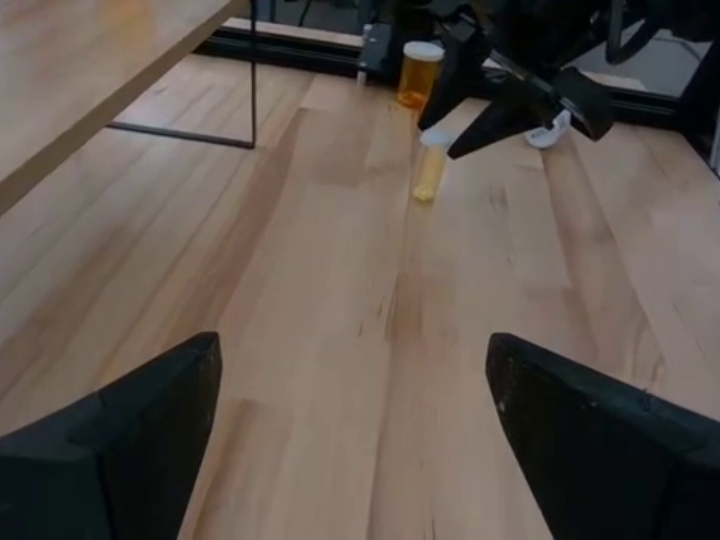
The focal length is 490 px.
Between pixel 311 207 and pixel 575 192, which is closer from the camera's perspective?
pixel 311 207

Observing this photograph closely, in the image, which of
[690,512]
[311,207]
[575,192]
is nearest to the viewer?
[690,512]

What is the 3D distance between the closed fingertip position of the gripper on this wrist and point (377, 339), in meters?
0.217

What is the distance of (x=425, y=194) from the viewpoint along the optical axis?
0.456 meters

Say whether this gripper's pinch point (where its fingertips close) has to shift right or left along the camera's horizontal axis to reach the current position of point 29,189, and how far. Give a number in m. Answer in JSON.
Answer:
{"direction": "left", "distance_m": 0.124}

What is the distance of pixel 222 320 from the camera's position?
12.44 inches

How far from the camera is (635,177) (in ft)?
1.821

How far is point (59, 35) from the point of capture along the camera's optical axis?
10.29 inches

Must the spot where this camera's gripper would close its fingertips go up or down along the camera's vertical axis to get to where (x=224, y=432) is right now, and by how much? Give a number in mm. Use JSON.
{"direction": "down", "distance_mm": 68}

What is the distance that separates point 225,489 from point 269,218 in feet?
0.750

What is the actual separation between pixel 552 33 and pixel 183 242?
1.024 feet

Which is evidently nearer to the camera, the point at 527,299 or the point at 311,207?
the point at 527,299

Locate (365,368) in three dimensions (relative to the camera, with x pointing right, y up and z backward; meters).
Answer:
(0.002, -0.062, -0.305)

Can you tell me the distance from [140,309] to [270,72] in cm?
44.5

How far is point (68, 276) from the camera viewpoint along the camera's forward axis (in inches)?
12.69

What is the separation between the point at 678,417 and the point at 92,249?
0.369 metres

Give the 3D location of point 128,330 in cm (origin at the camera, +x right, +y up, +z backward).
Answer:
(-14.8, -3.9, -29.7)

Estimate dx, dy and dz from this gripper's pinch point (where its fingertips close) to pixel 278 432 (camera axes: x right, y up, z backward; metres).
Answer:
(-0.045, -0.069, -0.154)

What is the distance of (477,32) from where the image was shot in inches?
15.83

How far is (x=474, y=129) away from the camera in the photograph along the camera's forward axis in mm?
391

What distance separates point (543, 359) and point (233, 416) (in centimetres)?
21.3

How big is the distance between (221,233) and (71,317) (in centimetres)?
12.9

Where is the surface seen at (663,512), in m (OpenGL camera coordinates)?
(0.038, -0.031, -0.064)

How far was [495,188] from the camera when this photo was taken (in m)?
0.496

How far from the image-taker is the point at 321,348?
311 mm

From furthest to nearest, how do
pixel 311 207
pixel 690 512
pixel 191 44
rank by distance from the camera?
pixel 311 207
pixel 191 44
pixel 690 512
